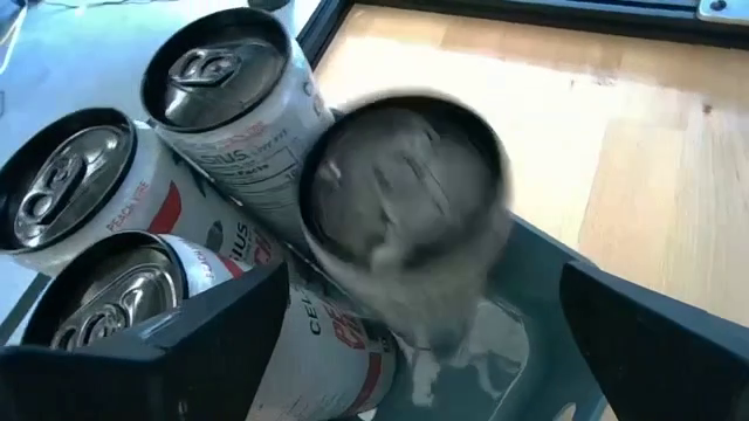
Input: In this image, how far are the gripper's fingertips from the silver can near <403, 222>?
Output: 0.7 inches.
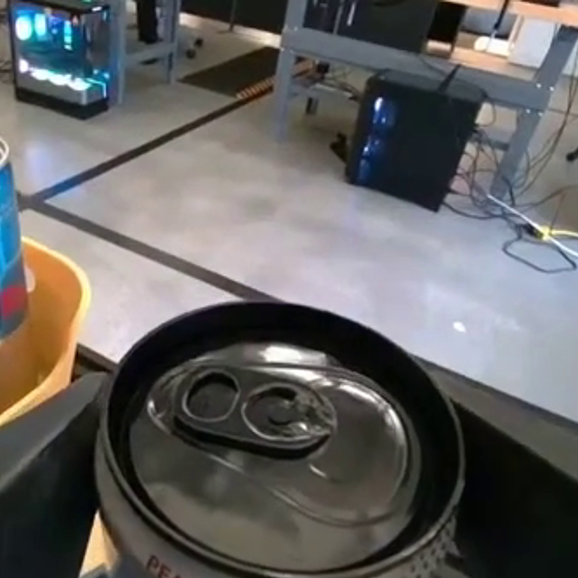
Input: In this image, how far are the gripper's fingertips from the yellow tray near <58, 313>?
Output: 6.1 inches.
